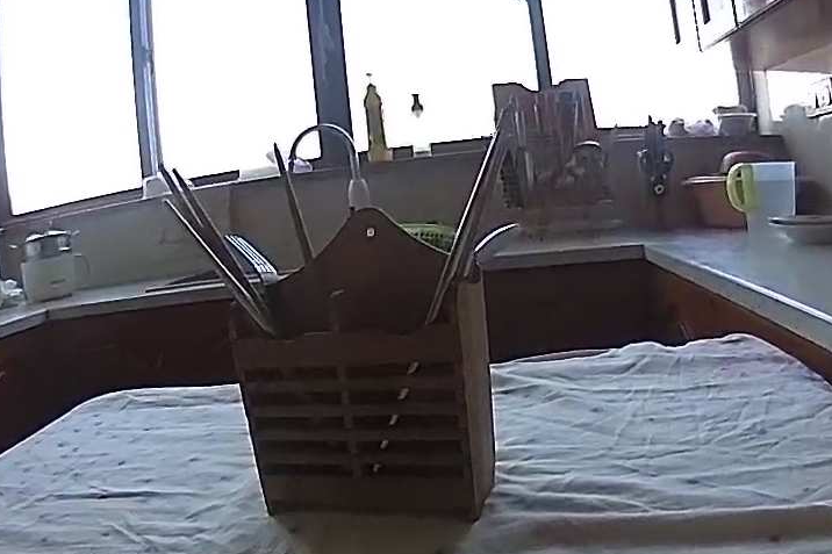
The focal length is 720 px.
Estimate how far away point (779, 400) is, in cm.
53.8
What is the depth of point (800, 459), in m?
0.42
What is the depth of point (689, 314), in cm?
111.0
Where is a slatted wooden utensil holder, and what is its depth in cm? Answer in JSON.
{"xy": [367, 410], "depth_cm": 41.3}
